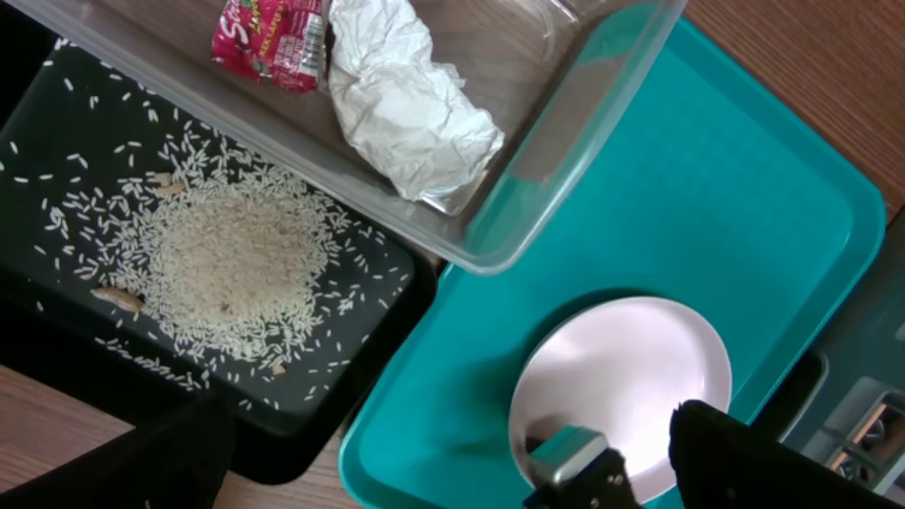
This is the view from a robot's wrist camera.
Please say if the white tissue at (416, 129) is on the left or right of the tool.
Left.

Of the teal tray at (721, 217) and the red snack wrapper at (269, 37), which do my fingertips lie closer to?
The red snack wrapper.

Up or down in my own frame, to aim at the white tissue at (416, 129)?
Up.

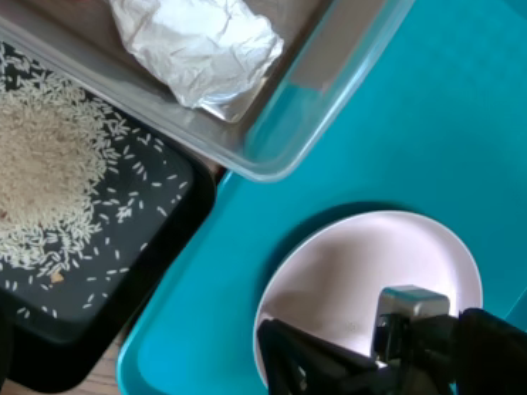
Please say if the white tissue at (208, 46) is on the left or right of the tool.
Left.

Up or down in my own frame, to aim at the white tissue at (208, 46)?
Up.

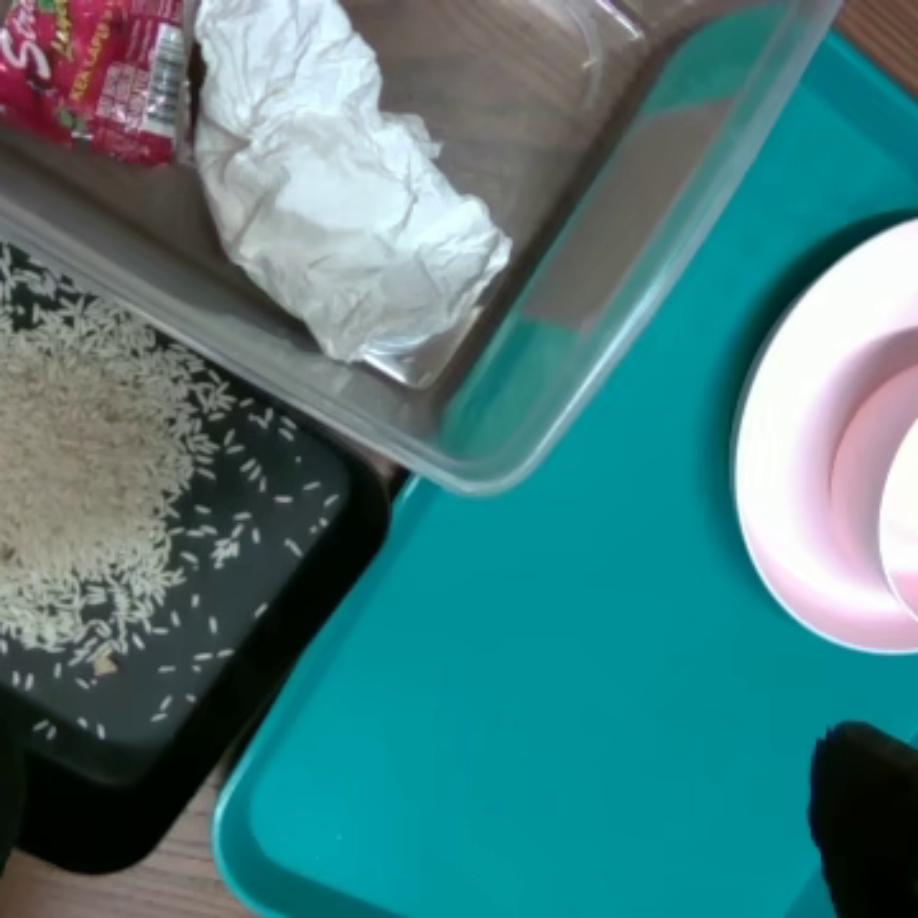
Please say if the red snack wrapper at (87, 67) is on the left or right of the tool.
Left.

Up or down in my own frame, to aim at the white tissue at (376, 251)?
Up.

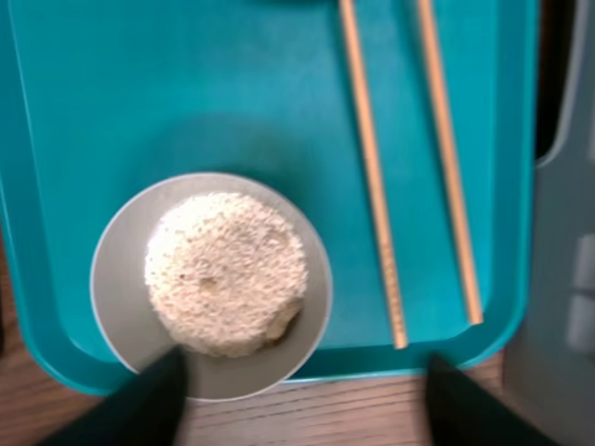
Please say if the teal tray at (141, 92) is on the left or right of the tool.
Left.

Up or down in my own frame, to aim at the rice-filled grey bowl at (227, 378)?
Down.

